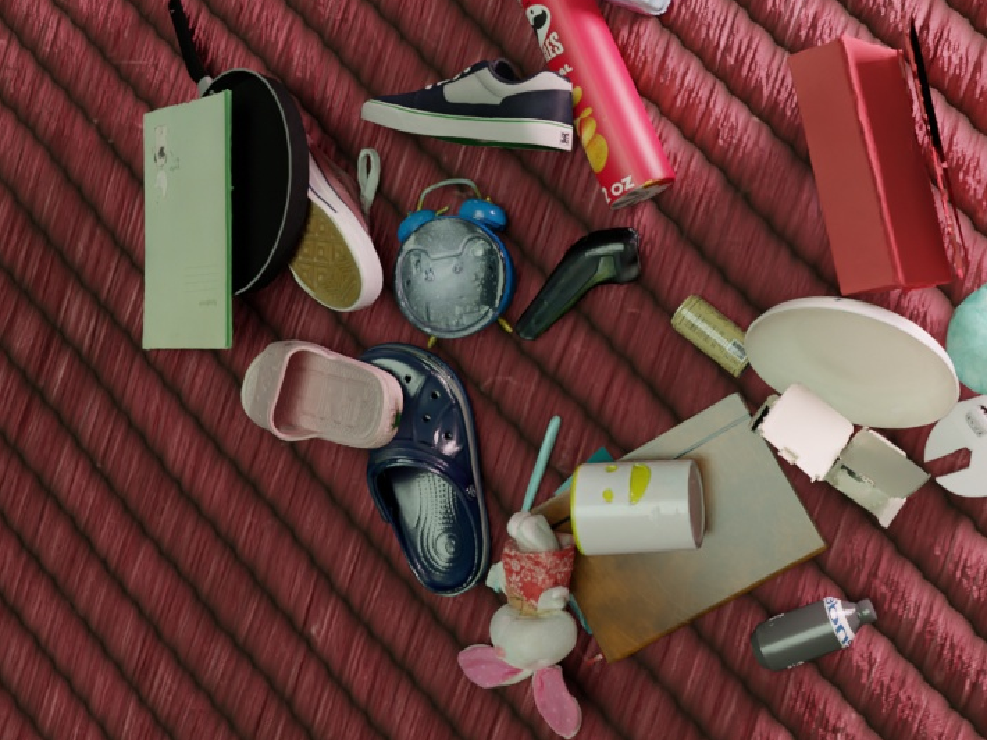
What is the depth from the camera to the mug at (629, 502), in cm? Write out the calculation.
Edges: (569, 507), (705, 507)
Physical size across the line of sight ≈ 12.2 cm
Apparent size = 705 - 569 = 136 px
Focal length ≈ 1280 px
Distance from the camera = focal length × physical size / apparent size = 1280 × 12.2 / 136 = 114.8 cm
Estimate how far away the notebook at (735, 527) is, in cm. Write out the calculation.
Edges: (572, 587), (783, 469)
Physical size across the line of sight ≈ 22.5 cm
Apparent size = √((783 - 572)² + (587 - 469)²) = 242 px
Distance from the camera = focal length × physical size / apparent size = 1280 × 22.5 / 242 = 119.0 cm
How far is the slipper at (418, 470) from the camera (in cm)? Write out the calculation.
Edges: (408, 343), (439, 595)
Physical size across the line of sight ≈ 24.1 cm
Apparent size = √((439 - 408)² + (595 - 343)²) = 254 px
Distance from the camera = focal length × physical size / apparent size = 1280 × 24.1 / 254 = 121.4 cm
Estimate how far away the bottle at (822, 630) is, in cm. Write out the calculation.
Edges: (753, 652), (874, 607)
Physical size across the line of sight ≈ 11.5 cm
Apparent size = √((874 - 753)² + (652 - 607)²) = 129 px
Distance from the camera = focal length × physical size / apparent size = 1280 × 11.5 / 129 = 114.1 cm
